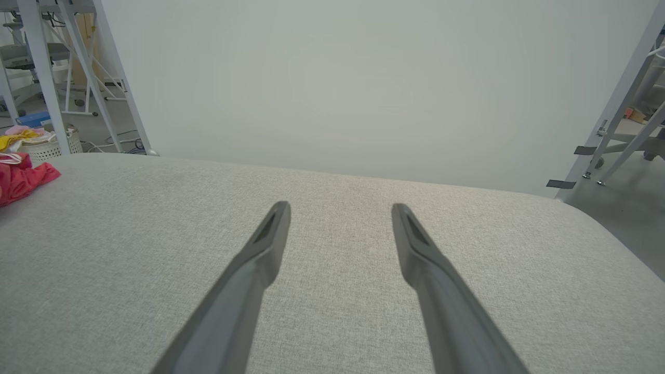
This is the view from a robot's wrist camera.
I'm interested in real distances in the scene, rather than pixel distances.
<question>How long would a straight line from the point at 317,61 to the point at 613,222 be? Reply in plain English.</question>
<answer>Straight line: 135.1 cm.</answer>
<question>How much distance separates the camera from the point at 524,88? Reply in plain English.</question>
<answer>I'd say 52.1 cm.</answer>
<question>Distance from the point at 154,349 to the point at 514,188? Reply in plain English.</question>
<answer>76.4 cm or so.</answer>
<question>I'd like the distance from the camera to the point at 317,61. Reply in plain English.</question>
<answer>Its depth is about 56.9 cm.</answer>
<question>Roughly how far is the point at 130,177 from the point at 218,28 in the actual scene? Reply in plain English.</question>
<answer>The distance is about 38.7 cm.</answer>
<question>What depth does the camera see the point at 218,28 at? Reply in plain English.</question>
<answer>It's 57.0 cm away.</answer>
<question>Which is at a greater distance from the camera, the point at 514,188 or the point at 154,349? Reply in plain English.</question>
<answer>Probably the point at 514,188.</answer>
<question>I'd like the distance from the camera to the point at 613,222. Reply in plain English.</question>
<answer>Somewhere near 100.6 cm.</answer>
